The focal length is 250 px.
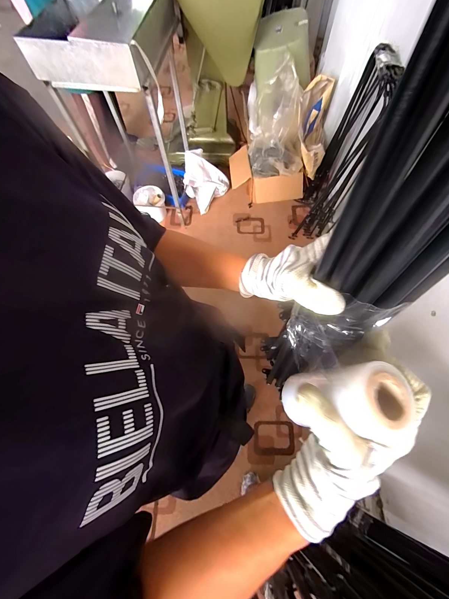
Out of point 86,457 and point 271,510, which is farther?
point 271,510

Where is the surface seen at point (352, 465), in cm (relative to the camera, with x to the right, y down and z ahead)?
(8.4, 10.7, 16.2)

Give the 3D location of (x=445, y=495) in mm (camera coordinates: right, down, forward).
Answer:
(636, 561, 706)

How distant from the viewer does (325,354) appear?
0.789ft

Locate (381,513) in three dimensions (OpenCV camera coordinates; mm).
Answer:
(635, 855, 1004)

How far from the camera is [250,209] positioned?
170.8 centimetres

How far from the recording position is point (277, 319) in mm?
1470

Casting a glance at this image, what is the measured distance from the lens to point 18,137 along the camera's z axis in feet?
0.562

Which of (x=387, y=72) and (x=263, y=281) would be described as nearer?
(x=263, y=281)

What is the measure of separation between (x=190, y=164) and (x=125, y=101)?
3.446 feet

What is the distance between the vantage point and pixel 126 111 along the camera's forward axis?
2052 mm

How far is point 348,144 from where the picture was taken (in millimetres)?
1236

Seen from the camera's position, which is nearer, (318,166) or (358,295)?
(358,295)

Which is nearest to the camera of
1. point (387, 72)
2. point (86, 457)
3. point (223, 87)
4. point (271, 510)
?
point (86, 457)

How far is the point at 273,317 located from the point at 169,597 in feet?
4.358

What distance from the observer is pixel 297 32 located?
1.161m

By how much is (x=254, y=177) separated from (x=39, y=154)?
4.862 ft

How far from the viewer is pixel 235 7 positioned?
1044mm

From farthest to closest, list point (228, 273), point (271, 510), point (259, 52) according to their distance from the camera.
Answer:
1. point (259, 52)
2. point (228, 273)
3. point (271, 510)

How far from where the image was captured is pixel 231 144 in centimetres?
173.6

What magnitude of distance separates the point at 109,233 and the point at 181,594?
0.924 feet

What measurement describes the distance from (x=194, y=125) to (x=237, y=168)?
441 millimetres

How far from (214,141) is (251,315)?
1255 mm
